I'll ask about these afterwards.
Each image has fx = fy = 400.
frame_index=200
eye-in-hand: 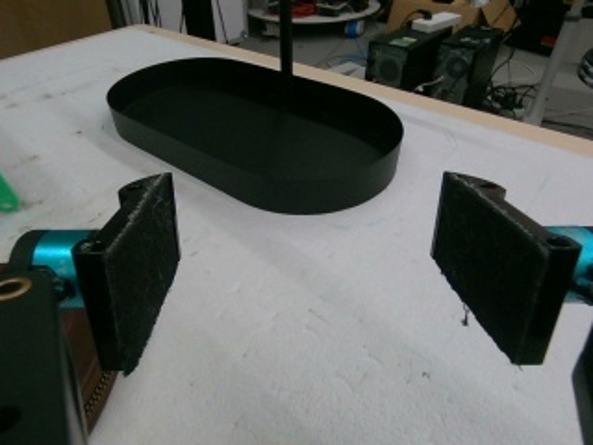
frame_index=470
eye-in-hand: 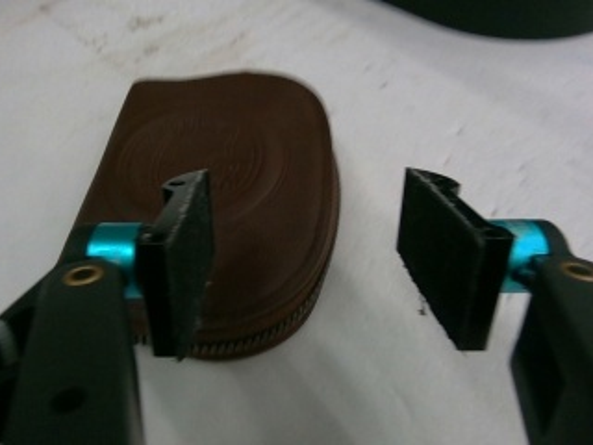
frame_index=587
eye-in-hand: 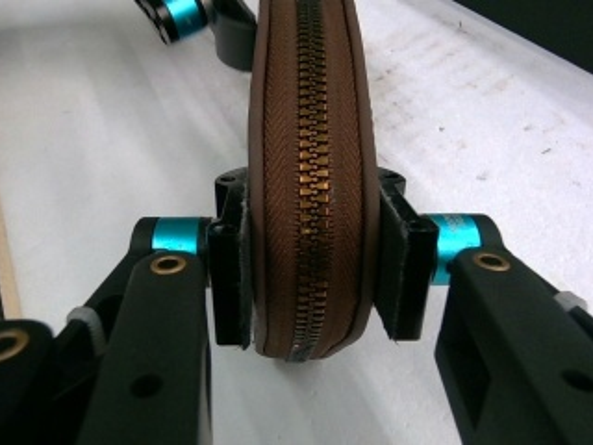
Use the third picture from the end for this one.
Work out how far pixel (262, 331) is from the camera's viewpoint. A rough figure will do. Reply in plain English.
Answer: Roughly 21 centimetres from the viewpoint.
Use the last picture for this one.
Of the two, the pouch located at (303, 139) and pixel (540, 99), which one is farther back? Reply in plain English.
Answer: I think pixel (540, 99).
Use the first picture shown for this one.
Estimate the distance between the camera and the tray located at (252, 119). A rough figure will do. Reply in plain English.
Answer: About 39 centimetres.
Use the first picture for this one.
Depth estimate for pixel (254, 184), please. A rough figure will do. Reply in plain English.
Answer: Approximately 27 centimetres.
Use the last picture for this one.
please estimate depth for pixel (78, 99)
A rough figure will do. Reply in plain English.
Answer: It's about 23 centimetres away.
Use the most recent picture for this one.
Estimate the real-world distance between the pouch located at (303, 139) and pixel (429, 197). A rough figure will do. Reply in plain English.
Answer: Best guess: 10 centimetres.
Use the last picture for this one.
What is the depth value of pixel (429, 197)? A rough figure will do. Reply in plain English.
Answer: The depth is 17 centimetres.
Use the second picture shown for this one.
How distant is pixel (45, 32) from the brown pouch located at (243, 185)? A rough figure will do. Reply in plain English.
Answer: Roughly 20 centimetres in a straight line.
